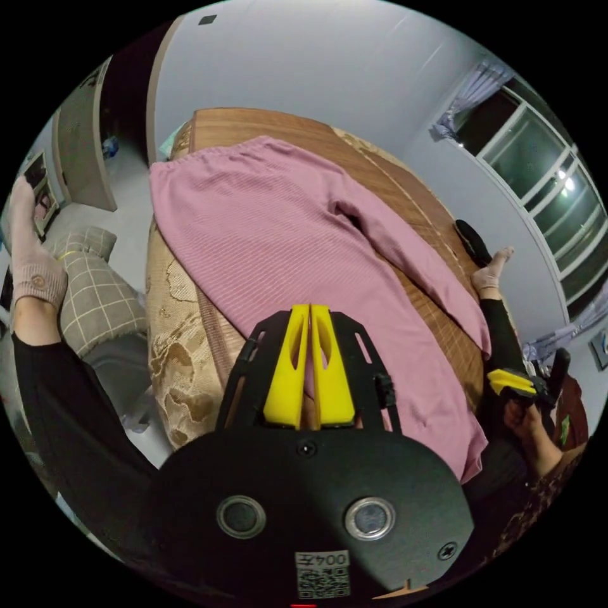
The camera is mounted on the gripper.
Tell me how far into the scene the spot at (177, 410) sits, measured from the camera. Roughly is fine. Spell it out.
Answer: Fifteen centimetres
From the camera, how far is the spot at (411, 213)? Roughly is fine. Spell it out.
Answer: Fifty-six centimetres
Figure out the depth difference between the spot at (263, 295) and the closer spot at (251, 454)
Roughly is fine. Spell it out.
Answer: Seventeen centimetres
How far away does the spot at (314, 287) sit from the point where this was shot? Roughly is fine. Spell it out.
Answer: Twenty-four centimetres
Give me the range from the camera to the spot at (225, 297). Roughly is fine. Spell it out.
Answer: Nineteen centimetres
